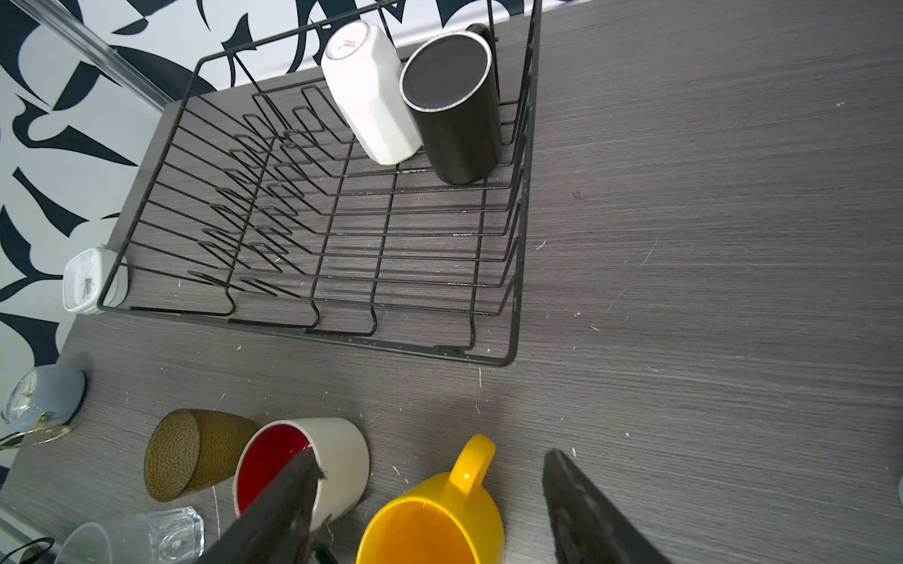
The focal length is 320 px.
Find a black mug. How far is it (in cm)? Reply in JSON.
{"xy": [447, 83], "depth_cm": 26.1}
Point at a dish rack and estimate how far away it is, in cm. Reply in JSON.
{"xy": [374, 228], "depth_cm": 39.1}
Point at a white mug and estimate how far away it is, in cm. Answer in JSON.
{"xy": [334, 437], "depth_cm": 27.7}
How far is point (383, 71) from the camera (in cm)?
30.1
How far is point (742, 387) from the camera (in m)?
0.235
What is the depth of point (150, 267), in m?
0.528
